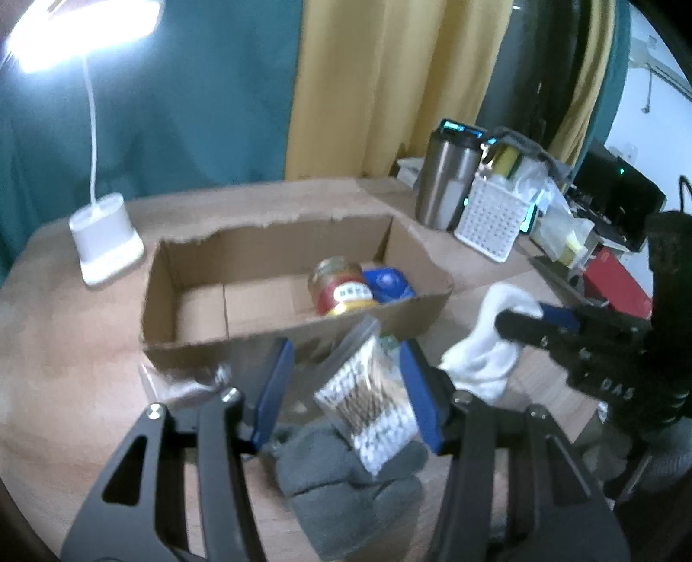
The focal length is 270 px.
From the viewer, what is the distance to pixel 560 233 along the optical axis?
33.2 cm

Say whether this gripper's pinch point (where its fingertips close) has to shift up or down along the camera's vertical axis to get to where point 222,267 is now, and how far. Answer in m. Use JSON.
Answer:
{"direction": "up", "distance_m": 0.050}

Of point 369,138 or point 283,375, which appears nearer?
point 283,375

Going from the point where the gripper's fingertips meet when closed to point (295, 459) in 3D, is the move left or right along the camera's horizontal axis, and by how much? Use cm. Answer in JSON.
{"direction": "left", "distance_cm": 2.9}

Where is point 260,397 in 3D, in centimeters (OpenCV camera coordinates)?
(-2.7, 3.6, 7.5)

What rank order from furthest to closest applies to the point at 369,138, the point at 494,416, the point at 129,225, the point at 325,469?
1. the point at 369,138
2. the point at 129,225
3. the point at 325,469
4. the point at 494,416

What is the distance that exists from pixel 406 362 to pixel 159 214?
1.452 ft

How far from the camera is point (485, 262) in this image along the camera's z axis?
37.2cm

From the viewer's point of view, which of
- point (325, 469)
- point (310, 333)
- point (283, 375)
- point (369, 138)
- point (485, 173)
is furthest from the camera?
point (369, 138)

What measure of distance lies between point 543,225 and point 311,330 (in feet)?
1.445

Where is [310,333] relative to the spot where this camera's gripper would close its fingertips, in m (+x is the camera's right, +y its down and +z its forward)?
(-0.023, 0.000, 0.048)

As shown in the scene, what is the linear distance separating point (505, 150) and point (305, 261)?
331 millimetres

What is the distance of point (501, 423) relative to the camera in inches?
2.58

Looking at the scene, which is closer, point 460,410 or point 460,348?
point 460,410

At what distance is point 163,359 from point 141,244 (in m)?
0.230

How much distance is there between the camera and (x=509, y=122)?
0.730m

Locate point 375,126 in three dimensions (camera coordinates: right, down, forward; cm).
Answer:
(5.9, -30.5, 45.4)

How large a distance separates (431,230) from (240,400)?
16.09 inches

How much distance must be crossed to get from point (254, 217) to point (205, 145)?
0.566ft

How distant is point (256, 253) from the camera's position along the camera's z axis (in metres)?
0.257

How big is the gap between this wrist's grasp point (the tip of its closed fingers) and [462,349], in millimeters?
82

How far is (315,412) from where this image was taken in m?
0.190

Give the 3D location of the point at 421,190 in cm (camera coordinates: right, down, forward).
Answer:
(12.5, -14.8, 40.3)

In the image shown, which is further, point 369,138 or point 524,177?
point 369,138

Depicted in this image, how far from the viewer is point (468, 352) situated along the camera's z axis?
15.4cm

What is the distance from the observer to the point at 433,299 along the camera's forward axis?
0.214 meters

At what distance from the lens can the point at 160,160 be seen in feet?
1.141
